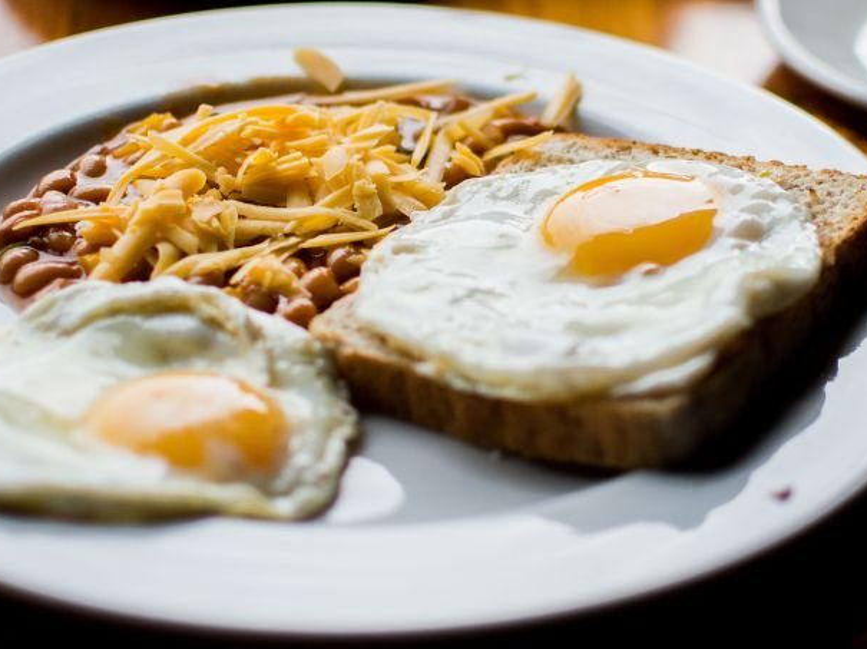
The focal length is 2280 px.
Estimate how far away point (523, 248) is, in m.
0.512
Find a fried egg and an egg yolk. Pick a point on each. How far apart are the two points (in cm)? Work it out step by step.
Fried egg: at (589, 274), depth: about 49.9 cm
Egg yolk: at (194, 423), depth: about 45.5 cm
Difference in the image plane: about 8.5 cm
Depth difference = 49.9 - 45.5 = 4.4 cm
Total distance = sqrt(difference in the image plane^2 + depth difference^2) = sqrt(8.5^2 + 4.4^2) = 9.6 cm
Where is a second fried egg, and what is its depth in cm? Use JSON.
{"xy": [132, 407], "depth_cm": 45.9}
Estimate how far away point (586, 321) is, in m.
0.481
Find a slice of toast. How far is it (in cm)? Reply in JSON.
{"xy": [654, 410], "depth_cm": 45.7}
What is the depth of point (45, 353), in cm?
47.6
